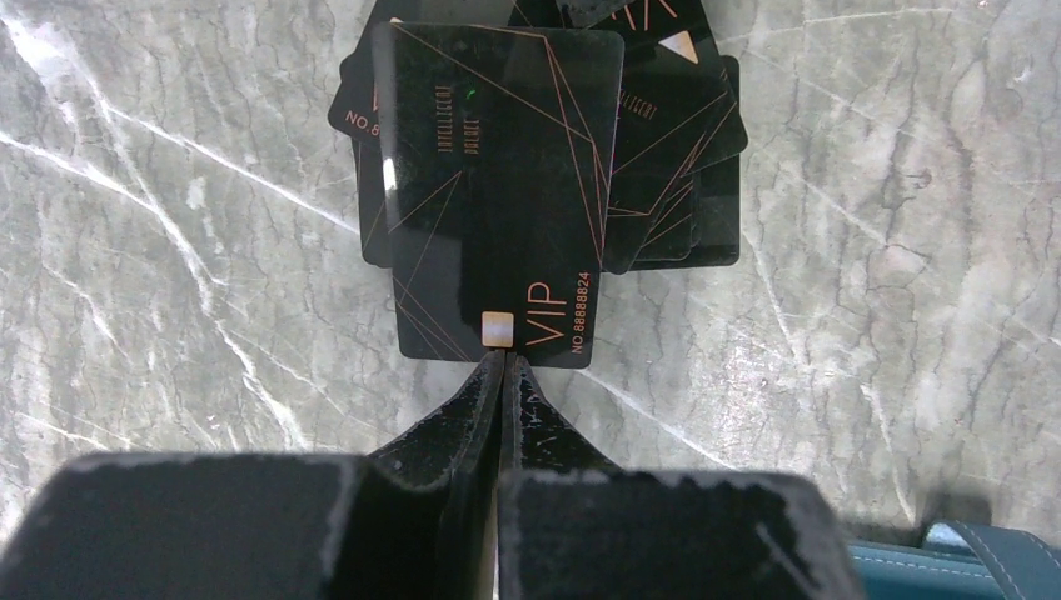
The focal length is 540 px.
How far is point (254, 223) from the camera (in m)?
0.150
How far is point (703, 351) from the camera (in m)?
0.150
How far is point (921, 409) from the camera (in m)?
0.150
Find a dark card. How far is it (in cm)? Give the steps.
Position in the image: (498, 96)
Edges: (388, 189), (605, 200)
Size in the image = √((605 − 388)² + (200 − 189)²) = 217 px
Real size ≈ 5.1 cm
Depth = focal length × real size ÷ size in the image = 540 × 5.1 ÷ 217 = 12.7 cm
